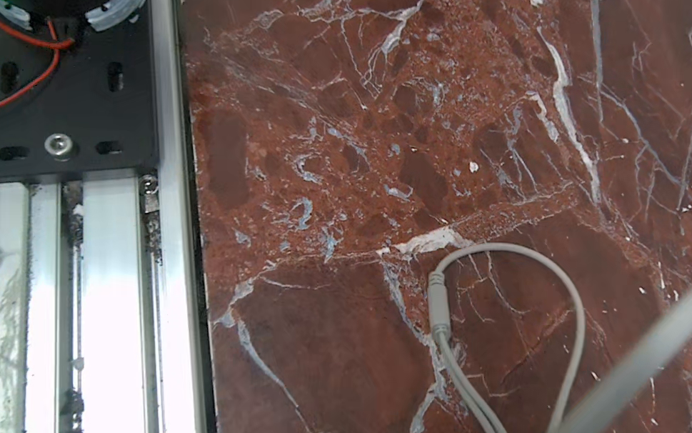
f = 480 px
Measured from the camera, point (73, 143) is 23.9 cm away.
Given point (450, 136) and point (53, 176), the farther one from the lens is point (450, 136).
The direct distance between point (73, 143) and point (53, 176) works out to 1.6 cm.
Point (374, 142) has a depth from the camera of 27.4 cm.
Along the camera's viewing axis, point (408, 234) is 25.9 cm out.
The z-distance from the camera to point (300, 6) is 29.7 cm.
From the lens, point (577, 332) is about 25.3 cm away.
